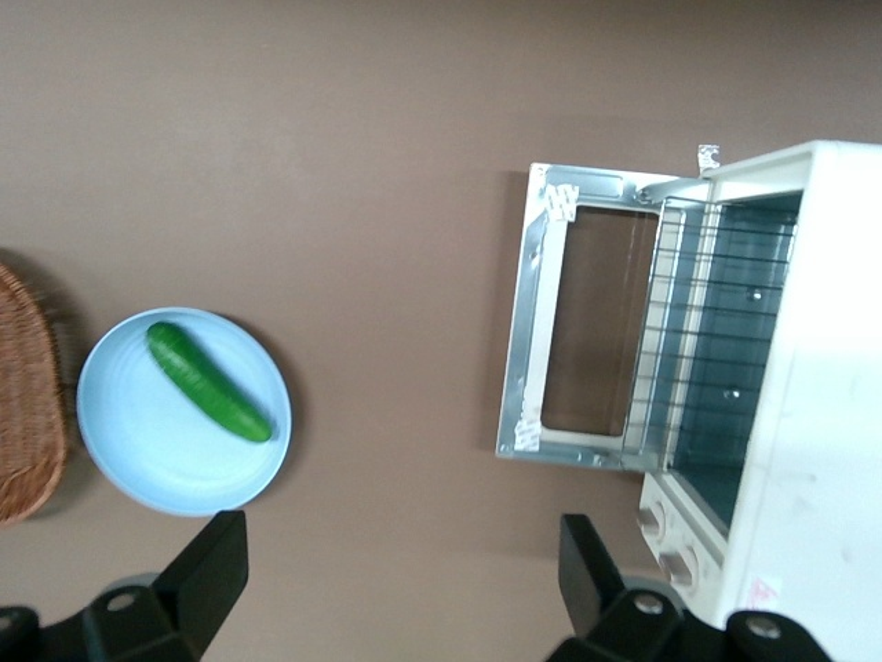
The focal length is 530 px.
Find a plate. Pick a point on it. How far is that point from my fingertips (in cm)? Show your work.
Where the fingertips would meet: at (413, 514), depth ≈ 15.5 cm
Plate: at (155, 444), depth ≈ 57.9 cm
Forward = object depth − fingertip depth = 57.9 − 15.5 = 42.4 cm
Right of the fingertips ≈ -31.1 cm
Down from the fingertips ≈ 7.1 cm
Distance = √(forward² + right² + down²) = √(42.4² + (-31.1)² + 7.1²) = 53.1 cm
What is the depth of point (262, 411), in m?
0.56
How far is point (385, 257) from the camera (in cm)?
54.3
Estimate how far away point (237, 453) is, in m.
0.58
